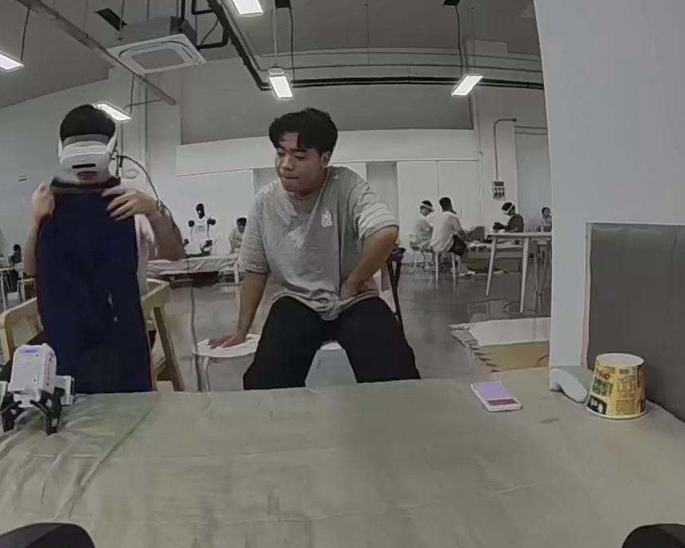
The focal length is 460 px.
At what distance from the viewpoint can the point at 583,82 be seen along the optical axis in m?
1.192

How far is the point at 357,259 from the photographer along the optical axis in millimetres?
1567

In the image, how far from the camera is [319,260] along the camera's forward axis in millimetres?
1573

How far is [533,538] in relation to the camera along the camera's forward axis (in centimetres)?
45.9

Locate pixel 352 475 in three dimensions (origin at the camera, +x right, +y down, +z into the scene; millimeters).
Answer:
(13, 307, 651)

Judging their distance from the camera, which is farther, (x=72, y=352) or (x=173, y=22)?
(x=173, y=22)

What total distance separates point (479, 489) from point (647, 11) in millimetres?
1113

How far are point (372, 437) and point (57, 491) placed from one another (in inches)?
21.91

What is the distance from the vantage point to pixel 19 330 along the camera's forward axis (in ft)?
4.285

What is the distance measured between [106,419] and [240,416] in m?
0.314

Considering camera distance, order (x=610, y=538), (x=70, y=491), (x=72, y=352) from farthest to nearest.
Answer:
1. (x=72, y=352)
2. (x=70, y=491)
3. (x=610, y=538)

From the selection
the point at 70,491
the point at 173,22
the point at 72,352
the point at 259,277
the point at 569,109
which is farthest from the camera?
the point at 173,22

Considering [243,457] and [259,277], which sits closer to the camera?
[243,457]

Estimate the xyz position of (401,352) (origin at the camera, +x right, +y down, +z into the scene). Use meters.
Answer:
(0.183, 0.242, 1.380)

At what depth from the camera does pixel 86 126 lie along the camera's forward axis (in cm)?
121.6

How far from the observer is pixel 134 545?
47.3 cm

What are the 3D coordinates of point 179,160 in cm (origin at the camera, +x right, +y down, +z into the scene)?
(-295.2, -209.6, 785.6)

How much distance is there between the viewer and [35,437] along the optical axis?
77.7cm

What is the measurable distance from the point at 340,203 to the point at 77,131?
0.893 meters

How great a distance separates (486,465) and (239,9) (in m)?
5.186

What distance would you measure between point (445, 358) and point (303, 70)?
6750 mm

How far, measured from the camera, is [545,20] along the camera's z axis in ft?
4.515

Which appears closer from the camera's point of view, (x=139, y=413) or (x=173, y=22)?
(x=139, y=413)
